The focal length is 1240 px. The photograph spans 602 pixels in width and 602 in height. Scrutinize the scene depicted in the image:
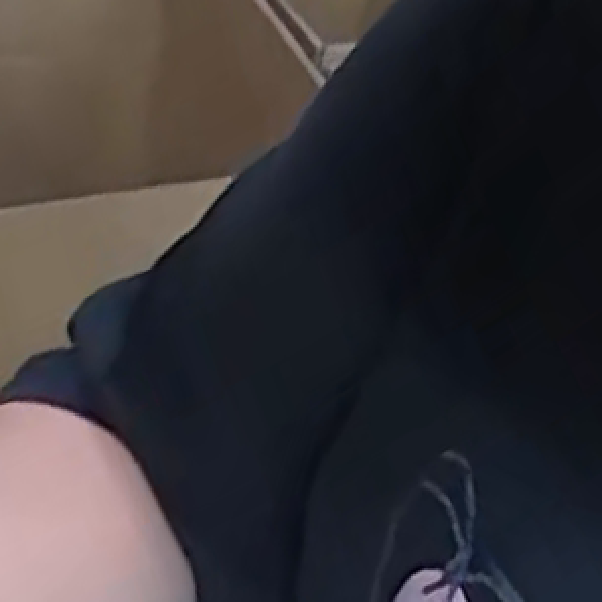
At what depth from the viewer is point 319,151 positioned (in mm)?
360

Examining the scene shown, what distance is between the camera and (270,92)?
1635 millimetres

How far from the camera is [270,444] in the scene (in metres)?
0.365

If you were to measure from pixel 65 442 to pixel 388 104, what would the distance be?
145 millimetres

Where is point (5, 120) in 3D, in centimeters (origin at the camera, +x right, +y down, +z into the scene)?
(-32.6, -19.9, 133.6)

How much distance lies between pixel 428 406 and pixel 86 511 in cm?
10.9

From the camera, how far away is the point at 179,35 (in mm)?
1467

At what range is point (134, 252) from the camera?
0.868 m

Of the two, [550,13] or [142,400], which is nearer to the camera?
[550,13]

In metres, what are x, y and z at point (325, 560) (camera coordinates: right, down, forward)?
(0.006, 0.073, 0.359)

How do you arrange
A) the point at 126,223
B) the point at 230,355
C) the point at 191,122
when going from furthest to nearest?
1. the point at 191,122
2. the point at 126,223
3. the point at 230,355

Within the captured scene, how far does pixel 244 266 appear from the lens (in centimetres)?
36.9

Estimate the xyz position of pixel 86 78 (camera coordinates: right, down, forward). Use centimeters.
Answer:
(-24.6, -25.6, 140.0)

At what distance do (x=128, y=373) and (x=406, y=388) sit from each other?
10.8cm

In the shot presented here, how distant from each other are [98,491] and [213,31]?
3.945 ft

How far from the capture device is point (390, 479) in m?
0.338

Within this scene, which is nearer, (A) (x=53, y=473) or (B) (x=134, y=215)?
(A) (x=53, y=473)

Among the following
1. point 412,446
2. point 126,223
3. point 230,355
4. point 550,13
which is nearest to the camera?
point 550,13

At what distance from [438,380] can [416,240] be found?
36mm

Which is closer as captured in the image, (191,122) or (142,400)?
(142,400)

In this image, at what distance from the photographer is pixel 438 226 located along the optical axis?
0.318 meters

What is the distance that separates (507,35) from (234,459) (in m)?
0.149

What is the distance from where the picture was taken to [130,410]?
391 millimetres
